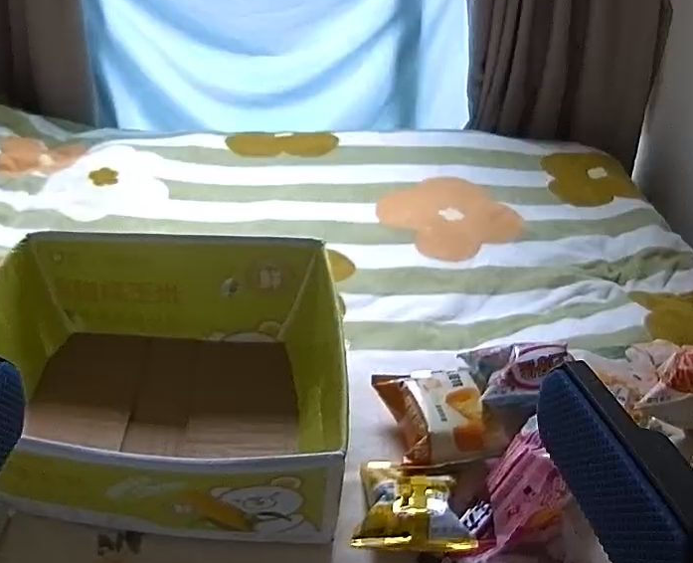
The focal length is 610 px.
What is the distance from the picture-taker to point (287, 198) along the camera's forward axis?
4.105ft

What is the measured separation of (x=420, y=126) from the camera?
5.690ft

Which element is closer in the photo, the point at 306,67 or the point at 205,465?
the point at 205,465

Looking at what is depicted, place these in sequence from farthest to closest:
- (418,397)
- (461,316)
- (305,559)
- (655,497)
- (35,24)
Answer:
(35,24)
(461,316)
(418,397)
(305,559)
(655,497)

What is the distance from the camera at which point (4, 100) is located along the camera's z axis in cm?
151.3

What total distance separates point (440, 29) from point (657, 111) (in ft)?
2.143

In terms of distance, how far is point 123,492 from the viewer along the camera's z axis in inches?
16.08

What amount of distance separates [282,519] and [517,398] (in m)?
0.227

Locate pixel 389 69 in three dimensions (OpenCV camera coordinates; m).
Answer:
(0.127, -0.591, 1.644)

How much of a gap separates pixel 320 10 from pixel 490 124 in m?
0.559

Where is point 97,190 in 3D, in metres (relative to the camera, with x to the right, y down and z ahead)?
(-0.523, -0.185, 1.207)

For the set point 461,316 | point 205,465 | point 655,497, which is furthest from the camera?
point 461,316

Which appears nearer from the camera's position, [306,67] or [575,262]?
[575,262]

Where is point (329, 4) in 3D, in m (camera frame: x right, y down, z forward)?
(-0.036, -0.745, 1.537)

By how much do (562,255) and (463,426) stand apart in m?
0.713

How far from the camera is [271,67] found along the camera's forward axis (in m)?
1.616

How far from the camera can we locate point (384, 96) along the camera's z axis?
1687mm

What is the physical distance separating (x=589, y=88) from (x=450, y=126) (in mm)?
423

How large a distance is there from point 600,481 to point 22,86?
1790 mm

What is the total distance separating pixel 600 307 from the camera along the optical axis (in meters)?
0.989

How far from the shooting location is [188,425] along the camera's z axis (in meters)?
0.547

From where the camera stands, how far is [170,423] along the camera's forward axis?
548mm
